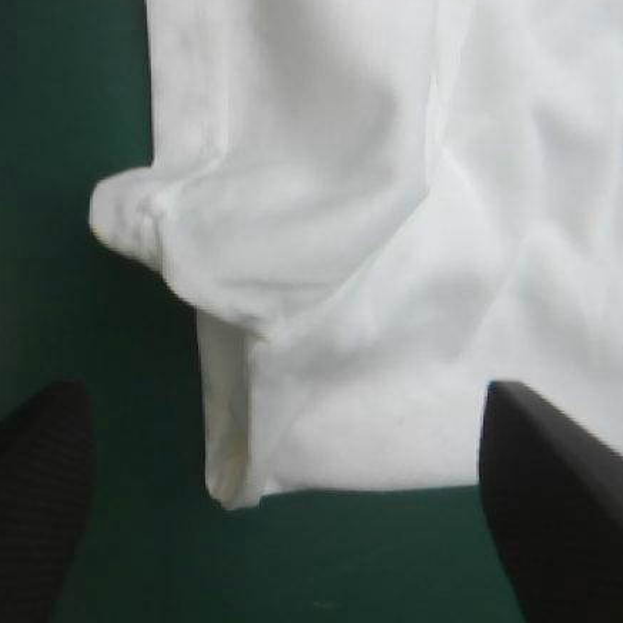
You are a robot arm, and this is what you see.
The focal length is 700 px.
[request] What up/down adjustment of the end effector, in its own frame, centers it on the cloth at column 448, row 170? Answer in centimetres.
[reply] 2.2cm up
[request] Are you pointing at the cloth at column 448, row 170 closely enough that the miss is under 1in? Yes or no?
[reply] no
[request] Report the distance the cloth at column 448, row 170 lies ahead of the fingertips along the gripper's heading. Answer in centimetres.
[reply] around 9.0cm
